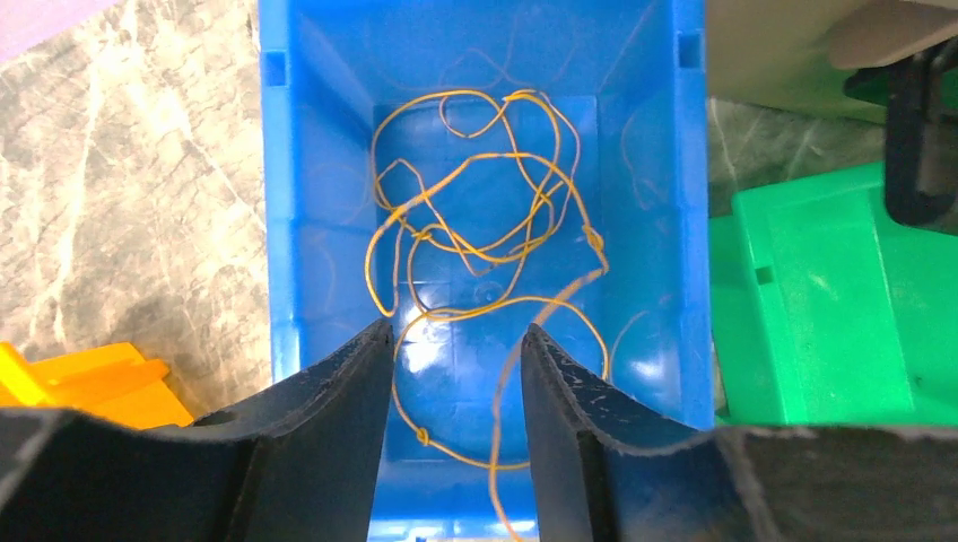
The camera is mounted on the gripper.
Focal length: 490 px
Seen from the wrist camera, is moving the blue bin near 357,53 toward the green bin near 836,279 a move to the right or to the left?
right

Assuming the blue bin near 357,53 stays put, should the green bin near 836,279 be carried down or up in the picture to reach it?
up

